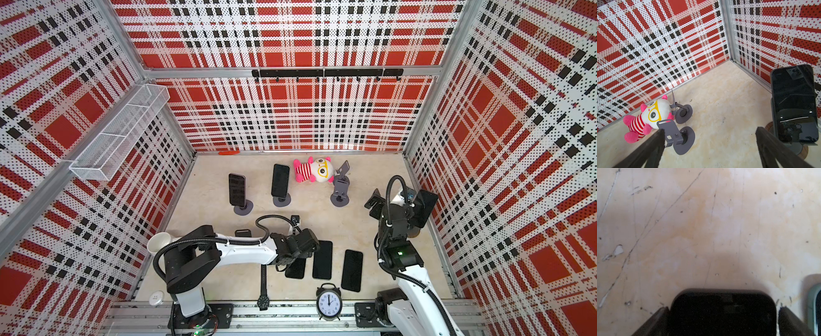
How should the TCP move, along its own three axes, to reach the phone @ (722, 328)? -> 0.0 cm left, 0.6 cm down, 0.3 cm back
